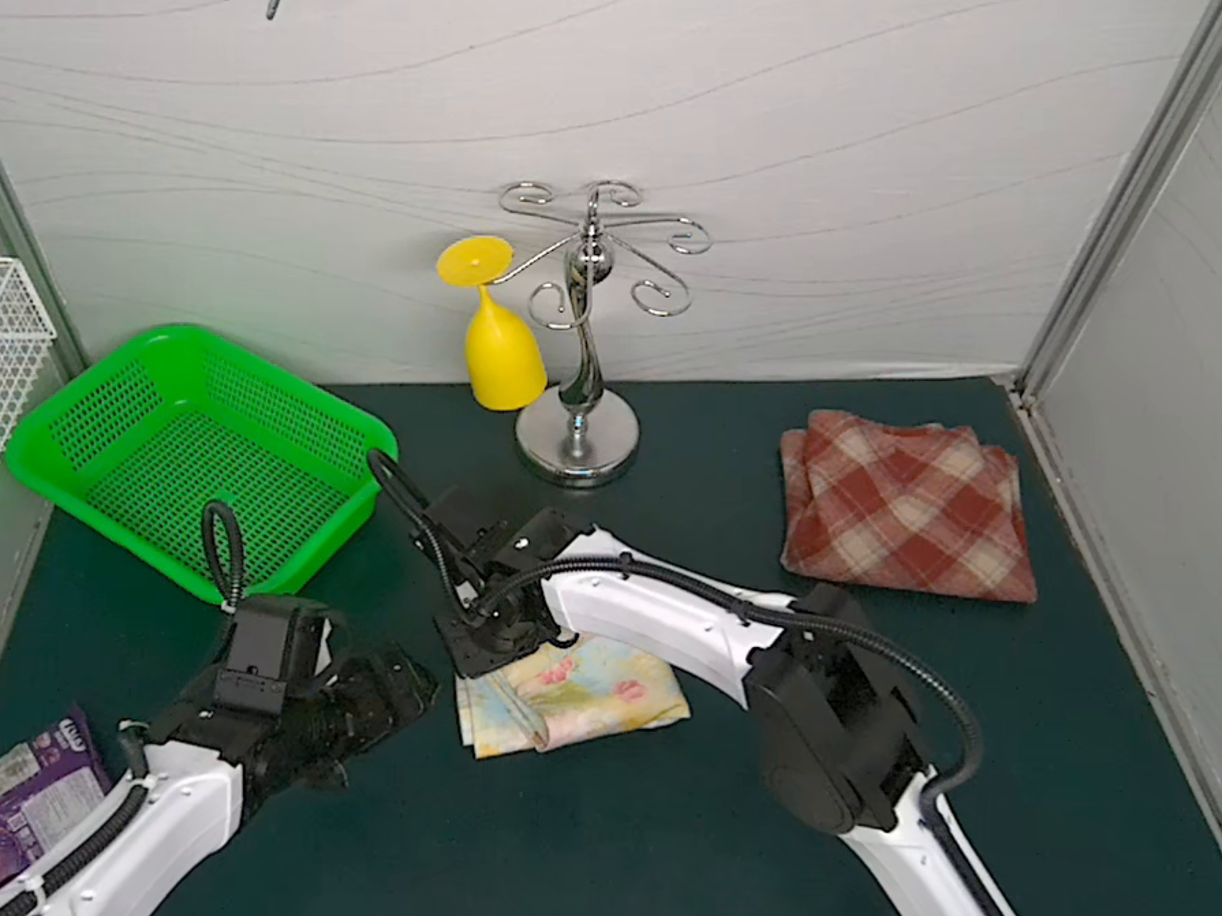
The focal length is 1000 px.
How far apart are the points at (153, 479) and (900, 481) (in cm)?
84.1
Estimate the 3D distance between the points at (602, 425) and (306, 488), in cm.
35.0
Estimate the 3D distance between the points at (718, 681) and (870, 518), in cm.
52.2
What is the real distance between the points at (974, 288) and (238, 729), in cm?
98.0
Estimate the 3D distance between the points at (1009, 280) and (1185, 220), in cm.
19.1
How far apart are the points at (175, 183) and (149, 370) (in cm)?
23.1
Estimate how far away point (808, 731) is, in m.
0.570
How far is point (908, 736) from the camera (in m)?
0.619
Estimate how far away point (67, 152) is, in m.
1.013
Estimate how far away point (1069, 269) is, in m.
1.159
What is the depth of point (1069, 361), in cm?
122.5
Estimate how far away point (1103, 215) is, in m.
1.097
